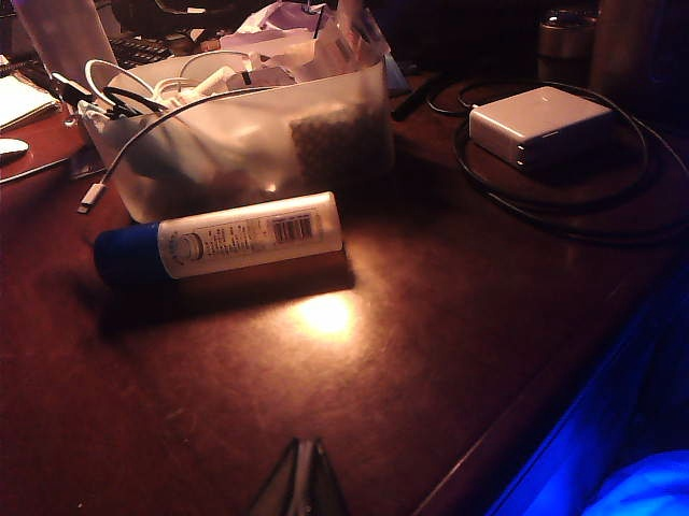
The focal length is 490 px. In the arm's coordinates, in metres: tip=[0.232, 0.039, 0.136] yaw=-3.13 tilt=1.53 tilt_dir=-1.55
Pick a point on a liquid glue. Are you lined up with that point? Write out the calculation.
Liquid glue: at (221, 240)
Spot straight below the gripper: below the image
Gap right in the image: about -0.084 m
Gap up in the image: about 0.191 m
Image right, in the arm's axes = (cos(yaw), sin(yaw)) = (cos(-3.13), sin(-3.13)) = (-1.000, -0.012)
Image up, in the arm's axes = (-sin(yaw), cos(yaw)) = (0.012, -1.000)
Move = gap right * image right + gap up * image up = -0.084 * (-1.000, -0.012) + 0.191 * (0.012, -1.000) = (0.086, -0.190) m
Goal = tip + move = (0.232, 0.039) + (0.086, -0.190) = (0.318, -0.151) m
Distance to move = sqrt(0.086^2 + (-0.190)^2) = 0.209 m
Lined up (within 0.02 m)? 0.209 >= 0.02, so no
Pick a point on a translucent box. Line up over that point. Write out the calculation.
Translucent box: at (248, 149)
Spot straight below the gripper: below the image
Gap right in the image: about -0.078 m
Gap up in the image: about 0.278 m
Image right, in the arm's axes = (cos(yaw), sin(yaw)) = (cos(-3.13), sin(-3.13)) = (-1.000, -0.012)
Image up, in the arm's axes = (-sin(yaw), cos(yaw)) = (0.012, -1.000)
Move = gap right * image right + gap up * image up = -0.078 * (-1.000, -0.012) + 0.278 * (0.012, -1.000) = (0.081, -0.277) m
Goal = tip + move = (0.232, 0.039) + (0.081, -0.277) = (0.313, -0.238) m
Distance to move = sqrt(0.081^2 + (-0.277)^2) = 0.289 m
Lined up to begin with (within 0.02 m)? 0.289 >= 0.02, so no
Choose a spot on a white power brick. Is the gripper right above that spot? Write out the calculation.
White power brick: at (539, 126)
Spot straight below the gripper: below the image
Gap right in the image: about 0.133 m
Gap up in the image: about 0.294 m
Image right, in the arm's axes = (cos(yaw), sin(yaw)) = (cos(-3.13), sin(-3.13)) = (-1.000, -0.012)
Image up, in the arm's axes = (-sin(yaw), cos(yaw)) = (0.012, -1.000)
Move = gap right * image right + gap up * image up = 0.133 * (-1.000, -0.012) + 0.294 * (0.012, -1.000) = (-0.129, -0.296) m
Goal = tip + move = (0.232, 0.039) + (-0.129, -0.296) = (0.103, -0.257) m
Distance to move = sqrt((-0.129)^2 + (-0.296)^2) = 0.323 m
Lined up (within 0.02 m)? 0.323 >= 0.02, so no
